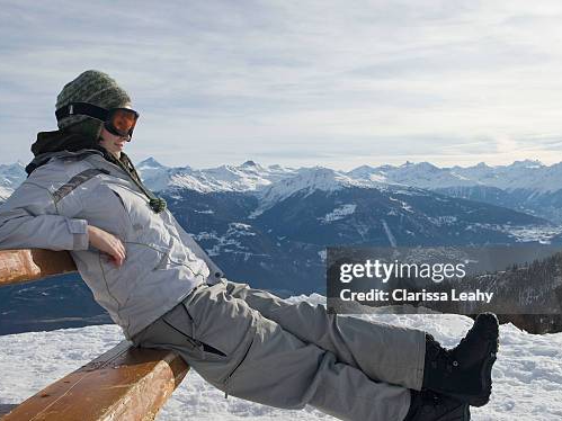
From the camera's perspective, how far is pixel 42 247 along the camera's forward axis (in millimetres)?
2880

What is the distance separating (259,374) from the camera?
128 inches

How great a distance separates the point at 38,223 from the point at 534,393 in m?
4.36

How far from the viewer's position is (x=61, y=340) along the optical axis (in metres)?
7.97

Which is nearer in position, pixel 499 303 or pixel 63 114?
pixel 63 114

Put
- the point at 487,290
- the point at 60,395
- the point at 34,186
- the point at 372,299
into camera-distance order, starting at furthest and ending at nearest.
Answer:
the point at 487,290, the point at 372,299, the point at 34,186, the point at 60,395

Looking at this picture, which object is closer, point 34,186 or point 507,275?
point 34,186

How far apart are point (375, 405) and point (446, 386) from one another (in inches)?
14.0

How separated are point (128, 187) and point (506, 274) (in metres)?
41.0

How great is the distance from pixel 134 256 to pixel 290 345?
34.3 inches

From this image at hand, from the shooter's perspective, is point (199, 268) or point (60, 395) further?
point (199, 268)

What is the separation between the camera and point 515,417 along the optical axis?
16.4ft

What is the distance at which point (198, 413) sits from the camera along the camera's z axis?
5.26m

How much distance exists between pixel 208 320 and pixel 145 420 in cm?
73

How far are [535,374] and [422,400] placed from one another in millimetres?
3332

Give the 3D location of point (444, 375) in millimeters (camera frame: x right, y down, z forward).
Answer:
(779, 788, 3250)

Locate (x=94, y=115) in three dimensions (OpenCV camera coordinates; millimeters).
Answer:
(-983, -500, 3534)

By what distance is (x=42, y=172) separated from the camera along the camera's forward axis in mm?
3229

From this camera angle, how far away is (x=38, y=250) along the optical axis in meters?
2.85

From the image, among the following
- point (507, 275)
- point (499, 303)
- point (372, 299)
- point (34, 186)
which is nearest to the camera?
point (34, 186)

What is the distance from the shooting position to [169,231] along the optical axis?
3522 millimetres

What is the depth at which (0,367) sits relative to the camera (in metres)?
6.75

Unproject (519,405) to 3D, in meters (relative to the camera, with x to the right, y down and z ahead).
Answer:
(1.84, 1.50, 5.26)
